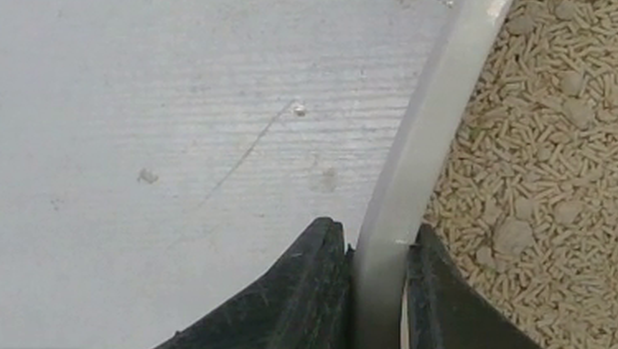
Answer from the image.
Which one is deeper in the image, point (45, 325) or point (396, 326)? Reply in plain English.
Between point (396, 326) and point (45, 325), the greater distance from the camera belongs to point (45, 325).
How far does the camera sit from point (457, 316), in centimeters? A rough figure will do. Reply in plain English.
Point (457, 316) lies at roughly 9 cm from the camera.
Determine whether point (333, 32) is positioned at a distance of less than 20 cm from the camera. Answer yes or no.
no
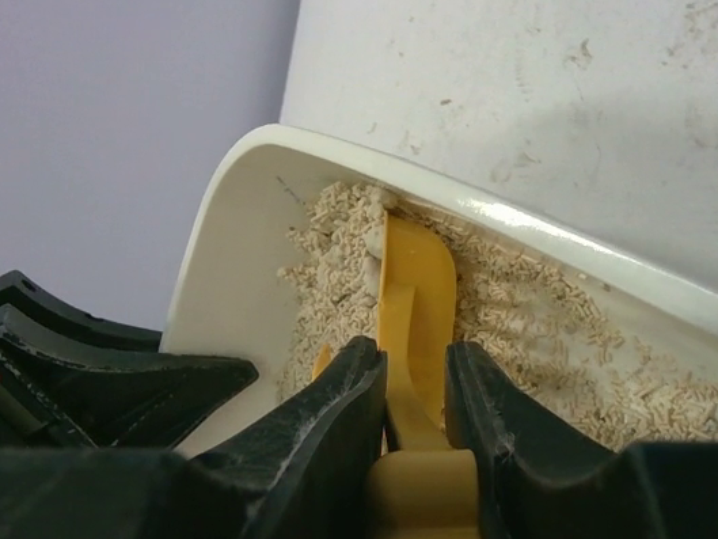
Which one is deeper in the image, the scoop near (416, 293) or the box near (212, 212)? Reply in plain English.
Between the box near (212, 212) and the scoop near (416, 293), the greater distance from the camera belongs to the box.
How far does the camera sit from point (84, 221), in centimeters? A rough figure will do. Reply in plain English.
Point (84, 221) lies at roughly 71 cm from the camera.
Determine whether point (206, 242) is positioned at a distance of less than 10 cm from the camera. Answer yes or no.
no
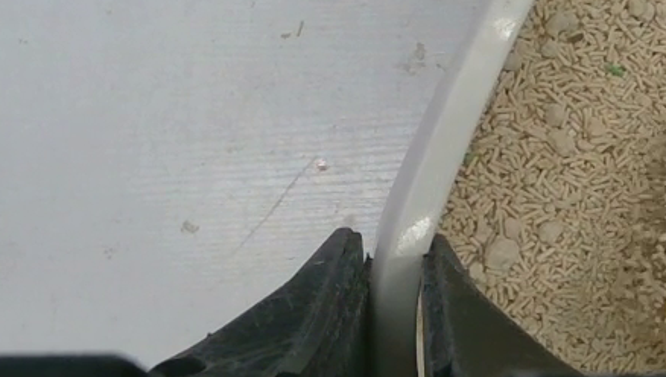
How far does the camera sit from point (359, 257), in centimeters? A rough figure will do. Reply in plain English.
Point (359, 257) lies at roughly 13 cm from the camera.
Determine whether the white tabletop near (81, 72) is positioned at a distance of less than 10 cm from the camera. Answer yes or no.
no
